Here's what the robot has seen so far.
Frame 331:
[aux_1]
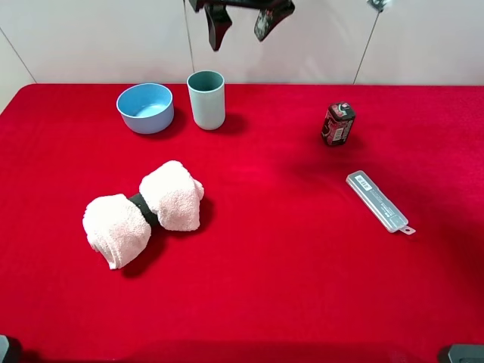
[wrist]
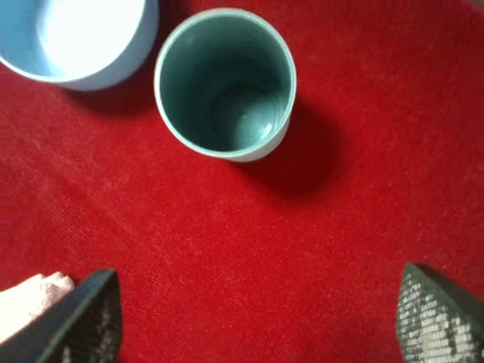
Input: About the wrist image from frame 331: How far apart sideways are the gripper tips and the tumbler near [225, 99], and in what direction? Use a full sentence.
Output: Laterally, the tumbler near [225, 99] lies away from the gripper tips by 1.5 centimeters to the left.
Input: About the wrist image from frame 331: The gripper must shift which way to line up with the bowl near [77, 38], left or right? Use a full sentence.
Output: To line up with the bowl near [77, 38], the gripper must shift left.
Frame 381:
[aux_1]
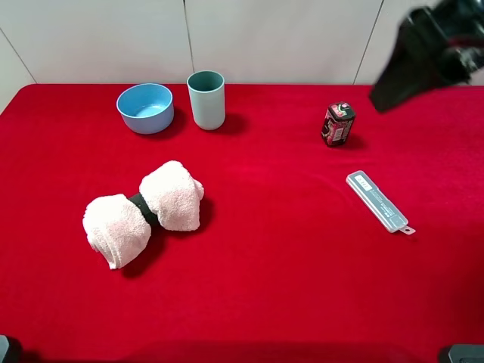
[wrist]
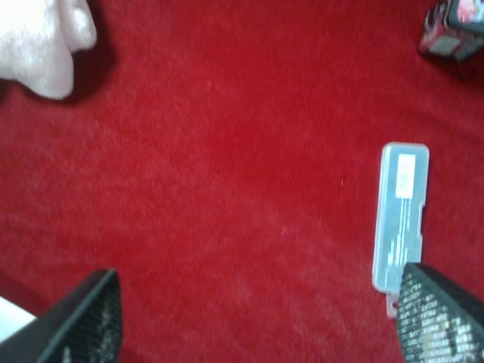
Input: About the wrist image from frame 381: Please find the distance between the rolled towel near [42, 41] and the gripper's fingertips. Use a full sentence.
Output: The rolled towel near [42, 41] lies roughly 31.8 centimeters from the fingertips.
